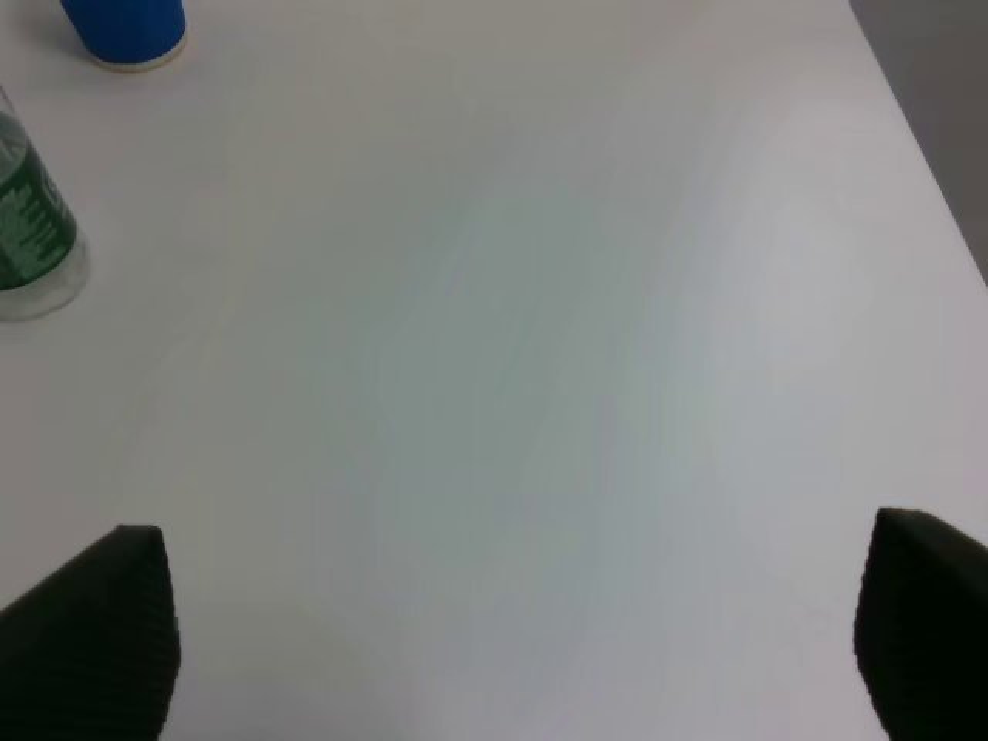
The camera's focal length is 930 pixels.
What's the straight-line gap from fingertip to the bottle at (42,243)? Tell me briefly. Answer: 33.7 centimeters, roughly.
